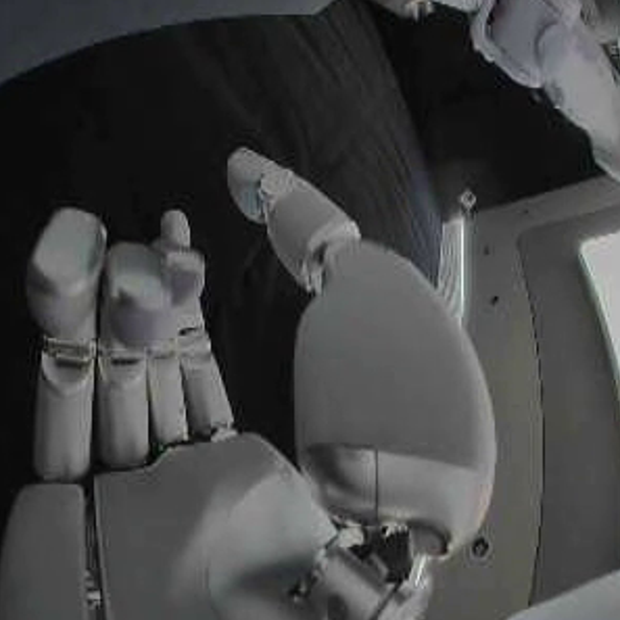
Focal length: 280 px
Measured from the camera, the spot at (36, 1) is 8.6 cm away.
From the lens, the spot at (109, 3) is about 15.4 cm away.
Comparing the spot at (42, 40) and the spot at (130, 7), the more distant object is the spot at (130, 7).
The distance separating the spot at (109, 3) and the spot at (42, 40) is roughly 7.4 cm.
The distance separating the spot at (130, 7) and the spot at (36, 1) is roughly 12.3 cm.
